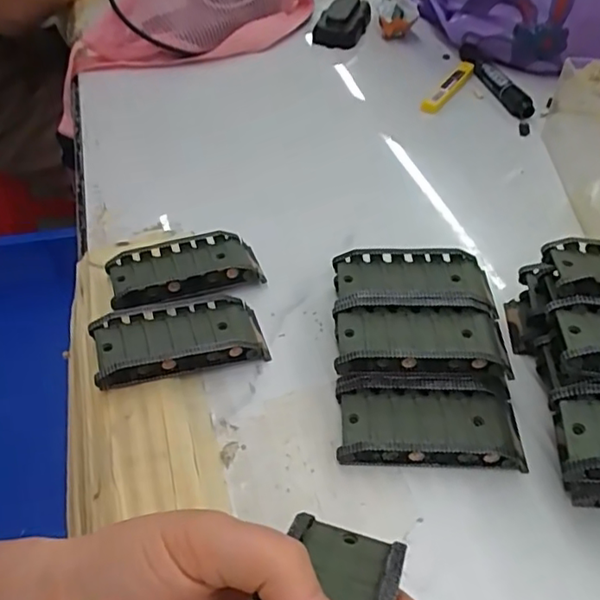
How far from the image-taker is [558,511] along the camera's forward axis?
0.289 meters

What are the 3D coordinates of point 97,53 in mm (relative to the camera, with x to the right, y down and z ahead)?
(-213, -259, 607)

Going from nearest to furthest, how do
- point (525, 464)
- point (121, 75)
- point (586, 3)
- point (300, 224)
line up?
point (525, 464) → point (586, 3) → point (121, 75) → point (300, 224)

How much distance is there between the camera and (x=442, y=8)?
2.128ft

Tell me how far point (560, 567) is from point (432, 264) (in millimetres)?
180

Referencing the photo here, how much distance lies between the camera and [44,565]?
0.204m

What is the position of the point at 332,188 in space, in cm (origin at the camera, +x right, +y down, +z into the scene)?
(5.0, -17.1, 88.3)

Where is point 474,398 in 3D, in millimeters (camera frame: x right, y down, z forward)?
(95, 54, 315)

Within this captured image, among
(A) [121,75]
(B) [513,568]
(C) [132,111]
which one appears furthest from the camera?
(C) [132,111]

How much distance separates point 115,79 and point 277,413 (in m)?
0.472

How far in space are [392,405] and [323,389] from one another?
41 mm

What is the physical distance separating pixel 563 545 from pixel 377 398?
11.2cm

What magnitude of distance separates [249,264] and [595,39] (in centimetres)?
45.0

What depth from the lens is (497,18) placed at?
601 millimetres

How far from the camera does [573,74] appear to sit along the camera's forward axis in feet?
1.623

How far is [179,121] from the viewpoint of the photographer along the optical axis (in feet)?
2.361

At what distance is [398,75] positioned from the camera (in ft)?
2.401

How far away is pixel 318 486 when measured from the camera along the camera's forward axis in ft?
0.967

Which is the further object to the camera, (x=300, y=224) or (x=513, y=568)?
(x=300, y=224)

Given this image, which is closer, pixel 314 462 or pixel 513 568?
pixel 513 568

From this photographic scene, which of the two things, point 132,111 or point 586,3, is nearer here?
point 586,3

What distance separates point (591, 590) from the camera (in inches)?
10.29

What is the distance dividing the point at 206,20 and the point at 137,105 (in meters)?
0.128
